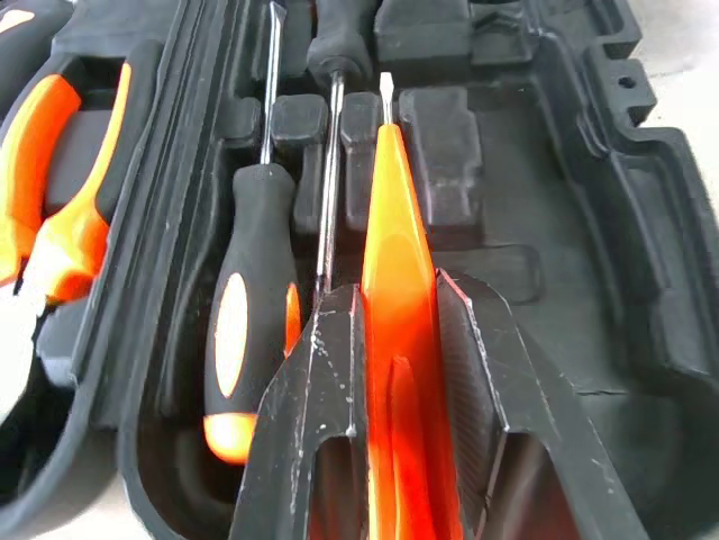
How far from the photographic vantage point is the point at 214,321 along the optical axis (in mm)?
109

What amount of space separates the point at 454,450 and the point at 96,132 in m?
0.15

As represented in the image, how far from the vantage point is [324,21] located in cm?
16.2

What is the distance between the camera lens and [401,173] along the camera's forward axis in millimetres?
109

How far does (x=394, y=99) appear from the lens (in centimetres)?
15.6

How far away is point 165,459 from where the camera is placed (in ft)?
0.32

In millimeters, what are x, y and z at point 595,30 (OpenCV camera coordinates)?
(79, -81, 148)

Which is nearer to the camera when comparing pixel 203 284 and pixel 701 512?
pixel 701 512

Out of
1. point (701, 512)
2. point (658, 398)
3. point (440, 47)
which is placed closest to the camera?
point (701, 512)

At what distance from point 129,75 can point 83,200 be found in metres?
0.05

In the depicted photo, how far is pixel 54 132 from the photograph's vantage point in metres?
0.15

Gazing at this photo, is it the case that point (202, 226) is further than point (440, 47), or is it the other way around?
point (440, 47)

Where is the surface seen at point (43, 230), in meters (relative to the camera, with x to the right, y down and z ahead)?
(-0.089, -0.011, 0.121)

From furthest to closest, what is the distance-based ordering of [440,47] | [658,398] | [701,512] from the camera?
[440,47]
[658,398]
[701,512]

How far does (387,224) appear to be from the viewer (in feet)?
0.33

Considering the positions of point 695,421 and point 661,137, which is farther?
point 661,137

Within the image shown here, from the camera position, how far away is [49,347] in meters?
0.11

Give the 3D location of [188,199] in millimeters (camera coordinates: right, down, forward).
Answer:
(-48, -20, 122)

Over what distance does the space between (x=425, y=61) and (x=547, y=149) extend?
54mm

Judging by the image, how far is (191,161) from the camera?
0.13 m

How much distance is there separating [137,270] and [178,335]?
0.069 ft

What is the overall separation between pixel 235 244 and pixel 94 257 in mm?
41

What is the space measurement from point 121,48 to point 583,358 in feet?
0.64
